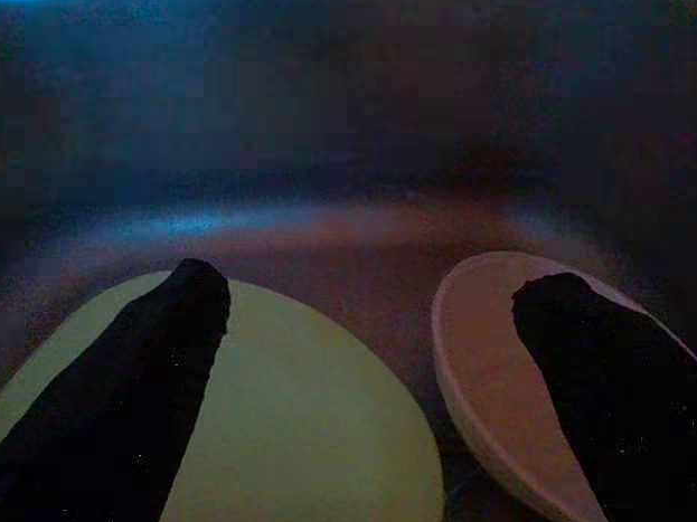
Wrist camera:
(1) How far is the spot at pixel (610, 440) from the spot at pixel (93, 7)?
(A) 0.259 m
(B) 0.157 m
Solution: (A) 0.259 m
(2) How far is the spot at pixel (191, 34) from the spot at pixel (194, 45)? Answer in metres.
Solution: 0.005 m
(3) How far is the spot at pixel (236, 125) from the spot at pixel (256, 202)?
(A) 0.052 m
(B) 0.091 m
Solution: (A) 0.052 m
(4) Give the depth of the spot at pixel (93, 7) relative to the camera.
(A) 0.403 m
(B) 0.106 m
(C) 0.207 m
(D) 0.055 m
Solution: (C) 0.207 m
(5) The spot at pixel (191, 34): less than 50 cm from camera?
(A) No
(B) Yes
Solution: (B) Yes
